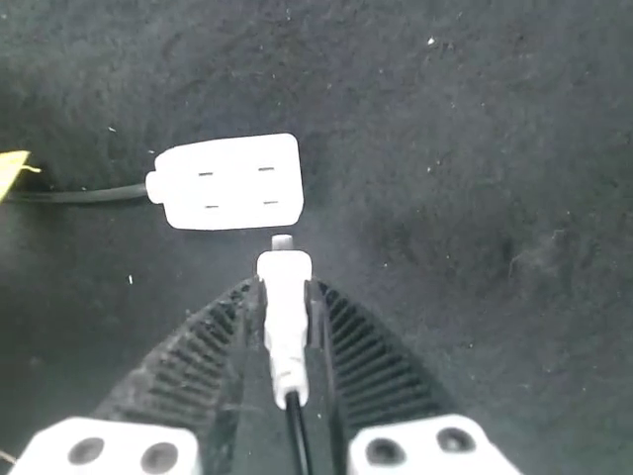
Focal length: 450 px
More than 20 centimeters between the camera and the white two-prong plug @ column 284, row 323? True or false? False.
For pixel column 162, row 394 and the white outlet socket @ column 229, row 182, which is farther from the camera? the white outlet socket @ column 229, row 182
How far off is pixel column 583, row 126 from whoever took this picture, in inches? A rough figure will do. Somewhere near 6 inches.
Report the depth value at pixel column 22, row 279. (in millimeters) Its depth is about 190 millimeters.
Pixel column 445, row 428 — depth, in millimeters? About 78 millimeters from the camera.
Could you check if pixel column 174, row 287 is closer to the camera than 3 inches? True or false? False.
